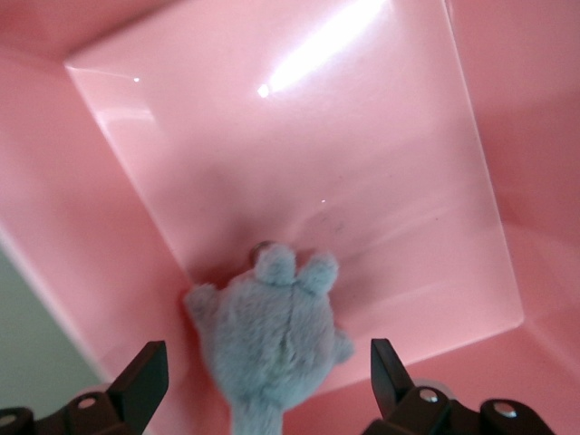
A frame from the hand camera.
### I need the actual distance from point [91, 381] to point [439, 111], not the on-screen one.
328 mm

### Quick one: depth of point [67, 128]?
197 mm

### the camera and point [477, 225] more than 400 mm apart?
Nope

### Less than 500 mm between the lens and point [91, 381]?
Yep

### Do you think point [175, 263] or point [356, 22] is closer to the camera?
Point [356, 22]

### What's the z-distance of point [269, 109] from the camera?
217 mm

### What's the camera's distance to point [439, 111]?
217 mm

